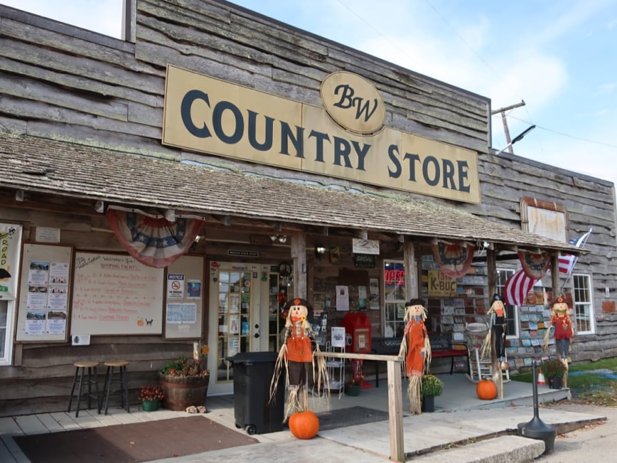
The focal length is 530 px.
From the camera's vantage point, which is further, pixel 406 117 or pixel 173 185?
pixel 406 117

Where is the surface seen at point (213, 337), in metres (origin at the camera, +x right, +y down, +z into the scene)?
(-1.59, 1.78, 8.82)

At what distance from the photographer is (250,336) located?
30.5ft

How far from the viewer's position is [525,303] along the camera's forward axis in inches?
543

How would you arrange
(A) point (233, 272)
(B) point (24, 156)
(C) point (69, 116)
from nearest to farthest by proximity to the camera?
(B) point (24, 156), (C) point (69, 116), (A) point (233, 272)

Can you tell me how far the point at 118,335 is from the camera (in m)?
7.66

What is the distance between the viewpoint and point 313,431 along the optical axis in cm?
616

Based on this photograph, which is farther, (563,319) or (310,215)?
(563,319)

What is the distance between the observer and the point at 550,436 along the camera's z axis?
6.50m

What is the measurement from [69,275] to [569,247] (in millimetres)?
9224

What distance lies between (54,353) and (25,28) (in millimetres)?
4603

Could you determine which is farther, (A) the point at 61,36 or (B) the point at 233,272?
(B) the point at 233,272

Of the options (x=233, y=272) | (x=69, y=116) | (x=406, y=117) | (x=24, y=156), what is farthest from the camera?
(x=406, y=117)

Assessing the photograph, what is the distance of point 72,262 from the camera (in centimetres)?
742

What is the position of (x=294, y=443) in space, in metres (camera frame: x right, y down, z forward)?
(-0.15, 2.39, 5.96)

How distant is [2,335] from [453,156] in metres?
10.0

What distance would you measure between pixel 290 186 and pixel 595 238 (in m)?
11.3

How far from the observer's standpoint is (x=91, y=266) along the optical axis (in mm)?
7568

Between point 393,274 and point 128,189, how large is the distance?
6.61 m

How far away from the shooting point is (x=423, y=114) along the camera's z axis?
485 inches

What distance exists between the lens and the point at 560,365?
10.0m

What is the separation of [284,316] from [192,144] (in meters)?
3.46

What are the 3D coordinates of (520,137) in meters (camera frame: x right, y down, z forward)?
(8.82, -3.89, 22.05)
